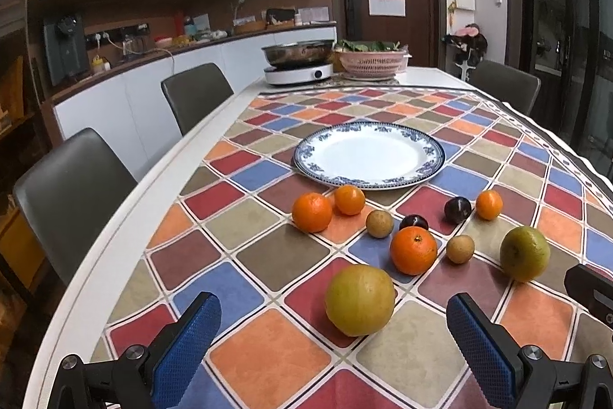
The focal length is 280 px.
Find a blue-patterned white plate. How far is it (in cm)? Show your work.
Pixel: (362, 154)
Edge pixels: (294, 151), (445, 159)
Apparent size = √((445 − 294)² + (159 − 151)²) = 151 px
Actual size ≈ 21.6 cm
Depth = focal length × actual size / apparent size = 280 × 21.6 / 151 = 40.1 cm
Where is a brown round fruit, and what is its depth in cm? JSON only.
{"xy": [461, 247], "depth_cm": 21.7}
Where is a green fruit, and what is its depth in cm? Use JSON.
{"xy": [523, 247], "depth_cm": 18.4}
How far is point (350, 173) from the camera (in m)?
0.350
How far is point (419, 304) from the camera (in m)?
0.200
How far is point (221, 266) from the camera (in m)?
0.243
